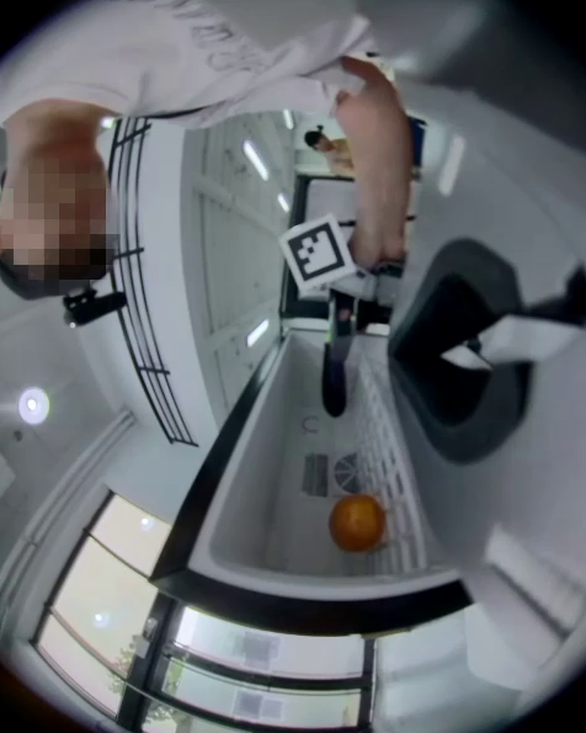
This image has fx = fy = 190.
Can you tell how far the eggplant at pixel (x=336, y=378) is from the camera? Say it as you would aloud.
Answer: Thirty centimetres.
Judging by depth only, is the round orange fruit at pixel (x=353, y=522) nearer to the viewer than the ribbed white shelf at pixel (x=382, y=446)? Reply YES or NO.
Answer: YES.
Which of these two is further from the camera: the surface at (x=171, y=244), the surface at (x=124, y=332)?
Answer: The surface at (x=124, y=332).
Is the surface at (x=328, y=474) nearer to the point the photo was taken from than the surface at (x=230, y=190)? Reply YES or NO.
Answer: YES.
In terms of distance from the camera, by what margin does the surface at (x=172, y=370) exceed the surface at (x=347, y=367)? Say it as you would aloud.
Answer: One hundred seventy centimetres.
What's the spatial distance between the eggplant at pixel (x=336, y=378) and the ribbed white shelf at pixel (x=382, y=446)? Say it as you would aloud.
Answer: Thirteen centimetres.
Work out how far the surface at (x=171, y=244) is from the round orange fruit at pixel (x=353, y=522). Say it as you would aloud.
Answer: Two hundred twelve centimetres.
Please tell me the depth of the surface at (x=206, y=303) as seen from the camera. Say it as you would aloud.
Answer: Two hundred thirty-three centimetres.
